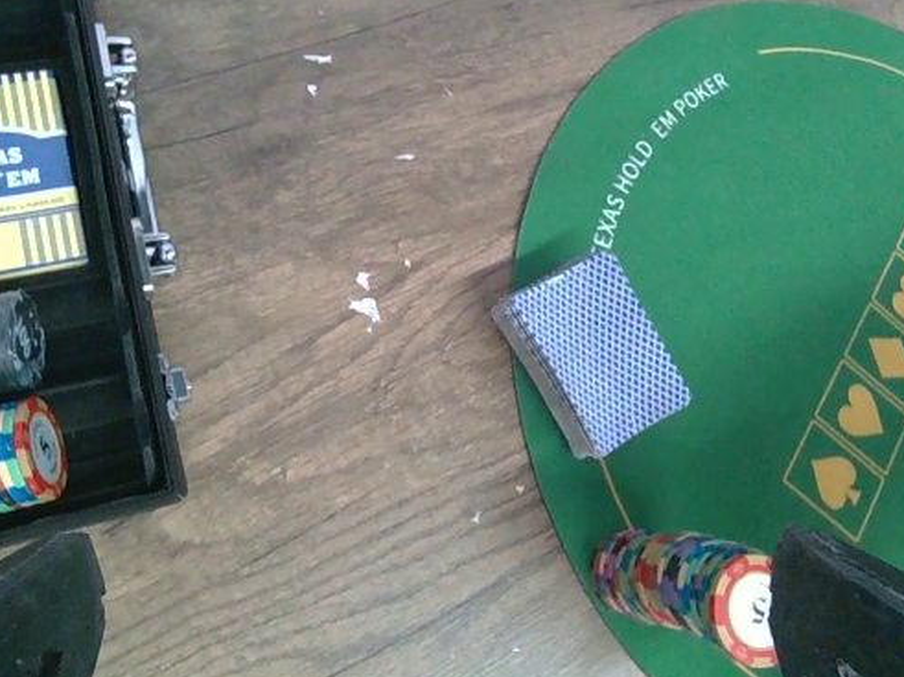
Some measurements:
Before I do anything, I need to know how wide the blue-backed card deck seen at (577, 328) is. Write numbers in words.
seven centimetres
Say the depth of the black case. Write numbers in words.
thirty centimetres
I need the actual distance from the blue-backed card deck seen at (577, 328) to the black case seen at (115, 392), not the on-screen one. Write numbers in words.
twenty-one centimetres
